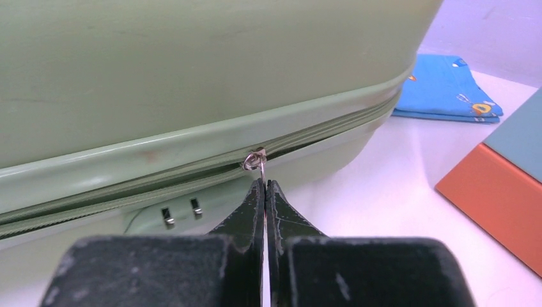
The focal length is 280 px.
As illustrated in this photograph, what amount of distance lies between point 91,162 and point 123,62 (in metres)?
0.046

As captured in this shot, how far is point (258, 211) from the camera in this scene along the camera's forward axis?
98 millimetres

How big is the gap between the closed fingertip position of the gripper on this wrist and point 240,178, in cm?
2.9

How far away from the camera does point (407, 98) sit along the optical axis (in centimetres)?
37.5

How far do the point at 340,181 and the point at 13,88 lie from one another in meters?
0.262

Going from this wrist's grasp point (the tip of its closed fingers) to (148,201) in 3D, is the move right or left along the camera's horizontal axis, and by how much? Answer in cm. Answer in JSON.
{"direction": "left", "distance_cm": 6.4}

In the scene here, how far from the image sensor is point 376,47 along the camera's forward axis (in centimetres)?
15.5

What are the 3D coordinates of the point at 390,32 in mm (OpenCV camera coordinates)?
(67, -67, 152)

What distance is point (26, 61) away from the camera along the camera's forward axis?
0.087 m

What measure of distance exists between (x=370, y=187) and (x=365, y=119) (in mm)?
122

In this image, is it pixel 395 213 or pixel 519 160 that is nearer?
pixel 519 160

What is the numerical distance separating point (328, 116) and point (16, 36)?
0.142m

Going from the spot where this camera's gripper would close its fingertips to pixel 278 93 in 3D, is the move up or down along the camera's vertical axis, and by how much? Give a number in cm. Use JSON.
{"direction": "up", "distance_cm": 4.9}

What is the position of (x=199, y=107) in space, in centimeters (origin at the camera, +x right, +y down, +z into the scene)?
(-3.2, -2.1, 12.7)

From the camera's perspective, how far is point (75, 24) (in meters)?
0.088

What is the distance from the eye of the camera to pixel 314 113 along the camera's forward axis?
16.1 centimetres

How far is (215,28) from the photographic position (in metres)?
0.108

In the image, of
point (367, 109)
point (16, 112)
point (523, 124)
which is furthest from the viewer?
point (523, 124)

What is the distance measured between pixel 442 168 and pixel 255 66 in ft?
0.959

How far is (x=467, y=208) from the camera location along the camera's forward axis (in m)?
0.274

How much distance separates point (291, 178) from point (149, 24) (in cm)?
14.7

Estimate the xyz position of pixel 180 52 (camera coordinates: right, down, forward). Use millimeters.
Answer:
(-35, -40, 108)

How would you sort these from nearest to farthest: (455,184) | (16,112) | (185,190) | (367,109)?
(16,112) < (185,190) < (367,109) < (455,184)

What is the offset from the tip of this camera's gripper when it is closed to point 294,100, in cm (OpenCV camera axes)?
(1.5, -4.6, 0.3)

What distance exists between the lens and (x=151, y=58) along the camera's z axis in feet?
0.343

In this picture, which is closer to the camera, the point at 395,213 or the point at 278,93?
the point at 278,93

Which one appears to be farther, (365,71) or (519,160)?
(519,160)
